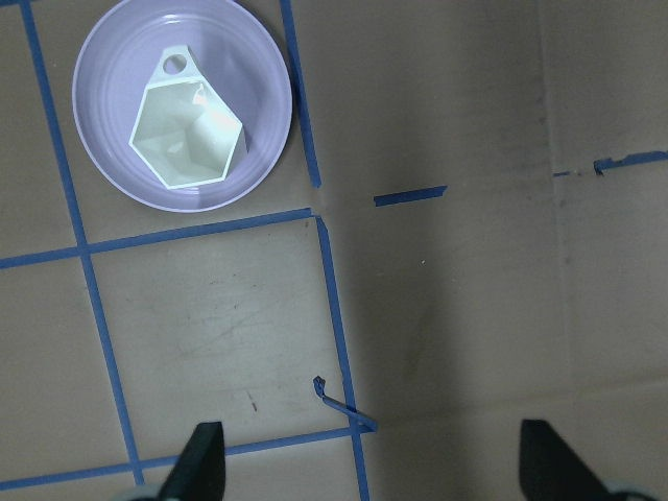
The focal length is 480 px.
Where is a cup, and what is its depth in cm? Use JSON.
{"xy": [189, 129], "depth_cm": 43.4}
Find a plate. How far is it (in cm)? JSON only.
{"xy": [261, 72], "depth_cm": 45.7}
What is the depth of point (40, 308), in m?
0.491
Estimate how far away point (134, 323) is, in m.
0.497
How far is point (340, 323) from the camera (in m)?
0.504
